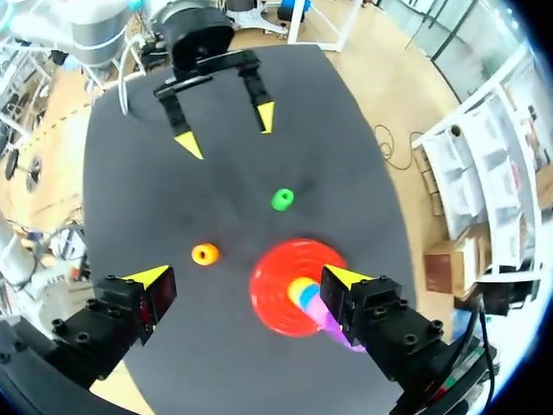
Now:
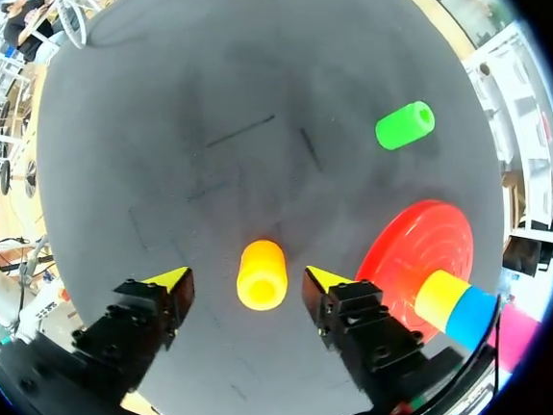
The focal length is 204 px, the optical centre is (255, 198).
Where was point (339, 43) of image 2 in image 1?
[267, 152]
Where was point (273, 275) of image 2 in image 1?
[209, 250]
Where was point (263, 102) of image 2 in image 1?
[222, 184]
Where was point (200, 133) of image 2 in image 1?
[193, 194]
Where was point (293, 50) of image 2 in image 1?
[242, 157]
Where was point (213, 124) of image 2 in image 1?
[199, 191]
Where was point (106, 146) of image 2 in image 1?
[144, 187]
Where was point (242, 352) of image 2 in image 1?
[195, 306]
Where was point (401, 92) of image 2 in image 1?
[297, 180]
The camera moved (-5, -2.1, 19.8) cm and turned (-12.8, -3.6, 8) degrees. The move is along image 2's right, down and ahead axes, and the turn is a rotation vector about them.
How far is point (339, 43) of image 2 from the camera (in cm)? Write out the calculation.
Same point in image 1: (267, 152)
Lens distortion: too large to triangulate
Depth by eye ≈ 13.7 cm
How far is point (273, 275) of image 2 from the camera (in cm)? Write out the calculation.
Same point in image 1: (209, 250)
Lens distortion: small
With the camera's turn undone = (209, 250) rotated by (12.8, 3.6, -8) degrees = (228, 208)
Disparity in y = 208 - 275 = -67 px
Pixels from centre = 208 - 198 = 10 px
Depth = (focal length * move down - pixels from centre * move ahead) / disparity = (204 * (-2.1) - 10 * 19.8) / (-67) = (-428.4 - 198) / (-67) = -626.4 / (-67) = 9.3 cm
